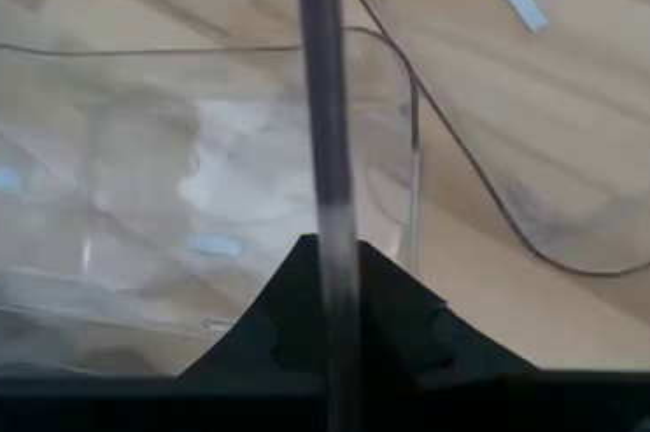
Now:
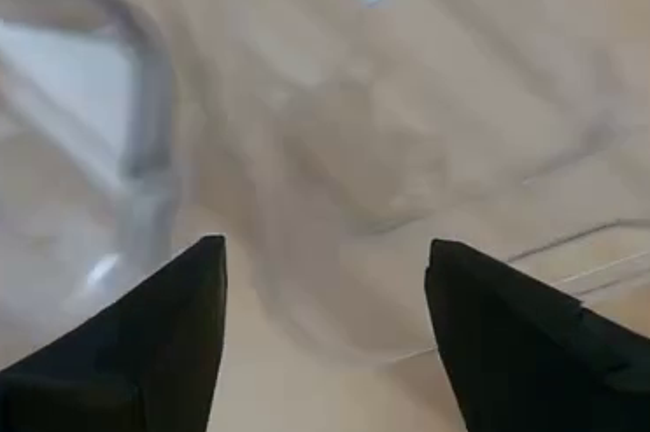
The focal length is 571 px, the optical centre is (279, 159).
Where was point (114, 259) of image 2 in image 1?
hidden
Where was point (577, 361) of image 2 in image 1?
on the gripper
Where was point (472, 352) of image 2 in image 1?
on the gripper
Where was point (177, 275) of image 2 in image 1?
on the gripper
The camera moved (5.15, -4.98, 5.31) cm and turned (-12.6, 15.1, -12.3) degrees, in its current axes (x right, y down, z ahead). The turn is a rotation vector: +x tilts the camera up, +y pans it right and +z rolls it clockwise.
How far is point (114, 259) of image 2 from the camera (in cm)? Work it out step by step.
Match in image 1: hidden, so can't triangulate
Depth ≈ 28.0 cm
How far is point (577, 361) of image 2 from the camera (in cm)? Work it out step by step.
Match in image 1: it moves with the camera, so can't triangulate
Depth ≈ 6.2 cm
